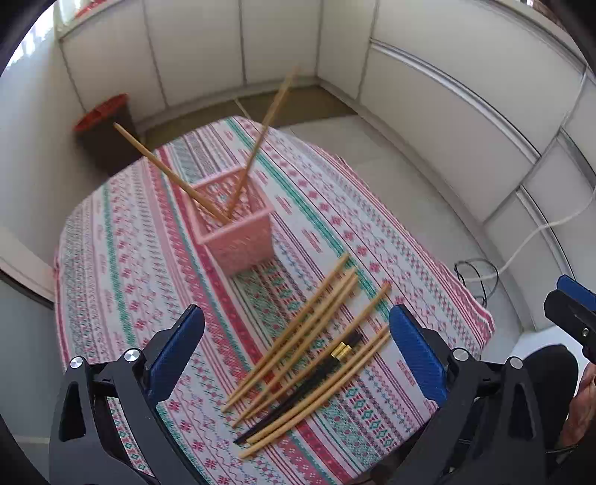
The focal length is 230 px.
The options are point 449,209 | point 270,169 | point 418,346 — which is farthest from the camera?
point 449,209

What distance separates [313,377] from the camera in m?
0.222

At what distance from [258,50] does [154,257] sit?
1053 millimetres

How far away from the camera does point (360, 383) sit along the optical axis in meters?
0.220

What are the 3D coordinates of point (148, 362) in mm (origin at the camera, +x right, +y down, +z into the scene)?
(-55, 44, 63)

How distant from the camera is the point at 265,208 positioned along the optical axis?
0.216 meters

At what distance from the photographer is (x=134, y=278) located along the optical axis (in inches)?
10.50

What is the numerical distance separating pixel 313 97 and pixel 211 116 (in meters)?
0.523

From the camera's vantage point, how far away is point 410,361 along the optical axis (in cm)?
8.1

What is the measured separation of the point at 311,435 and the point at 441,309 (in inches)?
9.03

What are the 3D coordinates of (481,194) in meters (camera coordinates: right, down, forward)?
(0.555, -0.148, 0.521)

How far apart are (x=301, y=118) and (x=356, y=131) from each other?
0.244 m

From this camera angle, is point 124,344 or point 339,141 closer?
point 124,344

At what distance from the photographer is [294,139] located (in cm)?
42.2

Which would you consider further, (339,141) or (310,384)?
(339,141)

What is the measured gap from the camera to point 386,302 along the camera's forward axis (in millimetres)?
269

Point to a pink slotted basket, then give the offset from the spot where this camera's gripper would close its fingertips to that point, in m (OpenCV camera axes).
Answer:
(242, 239), offset (-0.054, -0.039, 0.090)

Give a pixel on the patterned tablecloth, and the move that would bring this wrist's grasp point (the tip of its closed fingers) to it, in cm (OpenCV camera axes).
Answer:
(123, 261), offset (-26.7, -0.7, 14.7)

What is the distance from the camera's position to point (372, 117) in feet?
2.827
